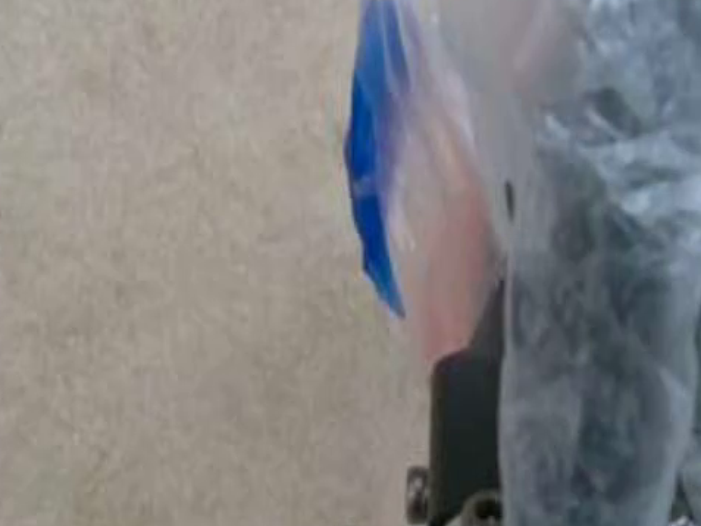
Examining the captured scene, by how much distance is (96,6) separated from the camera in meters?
0.470

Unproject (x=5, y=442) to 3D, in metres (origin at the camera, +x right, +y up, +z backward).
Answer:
(-0.191, -0.077, -0.430)

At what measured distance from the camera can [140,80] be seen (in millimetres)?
467

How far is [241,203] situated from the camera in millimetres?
465

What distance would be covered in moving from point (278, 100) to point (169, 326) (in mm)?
126

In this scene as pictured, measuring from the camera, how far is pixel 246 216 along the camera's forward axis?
1.525 ft

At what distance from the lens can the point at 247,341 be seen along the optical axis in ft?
1.494

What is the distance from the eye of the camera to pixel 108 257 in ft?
1.480

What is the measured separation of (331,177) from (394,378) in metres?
0.105

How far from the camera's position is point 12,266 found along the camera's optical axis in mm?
444

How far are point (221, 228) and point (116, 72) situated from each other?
9.3cm

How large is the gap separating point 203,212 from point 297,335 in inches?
3.15

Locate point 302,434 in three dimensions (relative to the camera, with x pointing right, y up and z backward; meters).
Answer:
(-0.029, -0.080, -0.452)

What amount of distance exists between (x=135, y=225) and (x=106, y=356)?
61 mm

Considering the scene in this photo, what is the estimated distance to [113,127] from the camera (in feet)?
1.515

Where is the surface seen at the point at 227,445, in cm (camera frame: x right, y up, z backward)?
(-7.3, -8.3, -44.5)

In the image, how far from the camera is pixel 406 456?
455mm

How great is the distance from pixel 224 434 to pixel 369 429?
89mm
